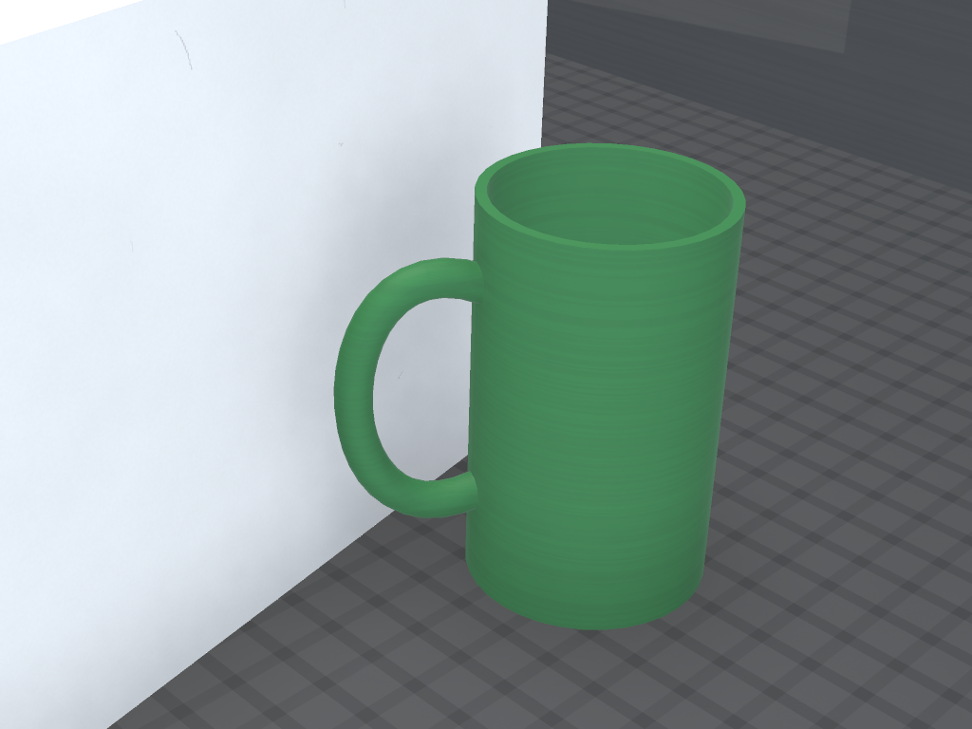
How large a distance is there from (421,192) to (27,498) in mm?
142

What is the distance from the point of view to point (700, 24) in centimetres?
82.5

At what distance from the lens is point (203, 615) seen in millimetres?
402

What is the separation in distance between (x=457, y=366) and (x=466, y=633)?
0.088 meters

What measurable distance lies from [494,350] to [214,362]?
69mm

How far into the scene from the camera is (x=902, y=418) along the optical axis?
0.520 metres

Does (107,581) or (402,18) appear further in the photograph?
(402,18)

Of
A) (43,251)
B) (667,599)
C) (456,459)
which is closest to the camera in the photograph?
(43,251)

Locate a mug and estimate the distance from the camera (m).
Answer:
(574,380), 0.385 m

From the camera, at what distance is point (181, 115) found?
0.342 metres

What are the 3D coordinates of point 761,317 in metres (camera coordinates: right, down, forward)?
(0.100, -0.017, 0.580)

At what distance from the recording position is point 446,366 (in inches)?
18.38

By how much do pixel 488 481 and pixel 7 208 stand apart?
154mm

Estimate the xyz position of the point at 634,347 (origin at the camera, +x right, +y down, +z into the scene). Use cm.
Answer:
(3.5, -0.4, 38.0)

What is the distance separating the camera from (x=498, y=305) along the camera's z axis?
0.389 meters

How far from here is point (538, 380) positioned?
38.9 cm

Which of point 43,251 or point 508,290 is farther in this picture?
point 508,290

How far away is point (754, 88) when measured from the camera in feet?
2.671
